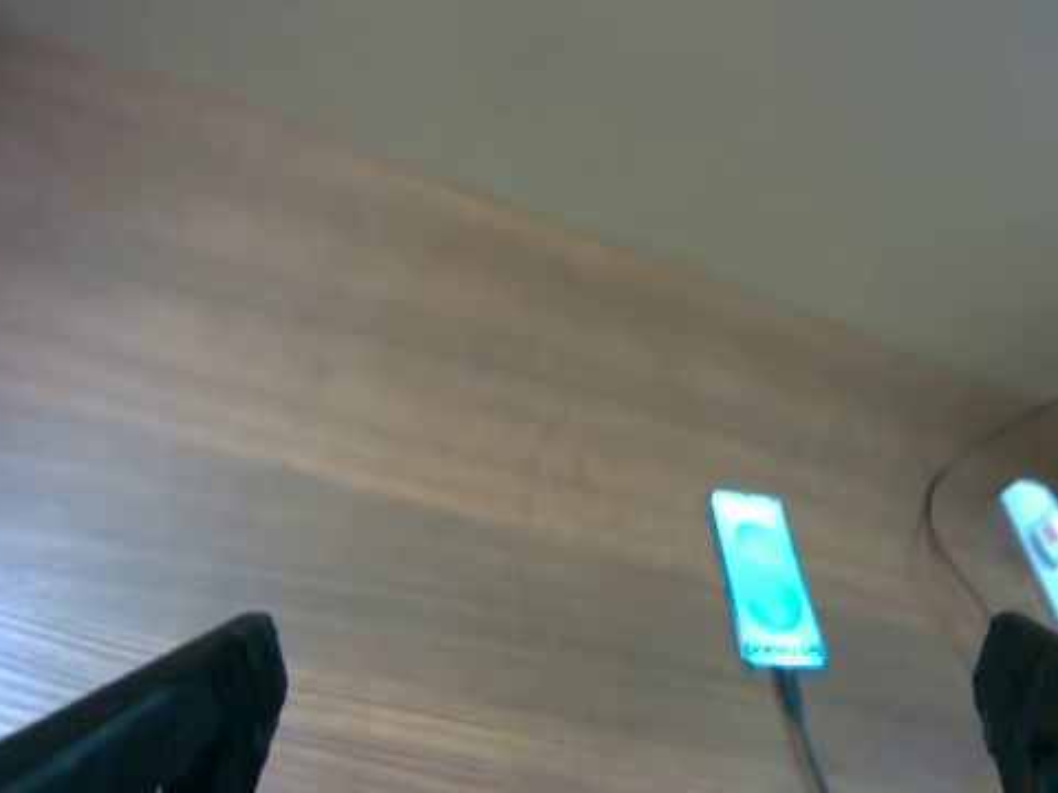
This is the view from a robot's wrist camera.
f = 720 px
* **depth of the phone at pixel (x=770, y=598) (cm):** 54
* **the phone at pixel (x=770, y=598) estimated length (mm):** 143
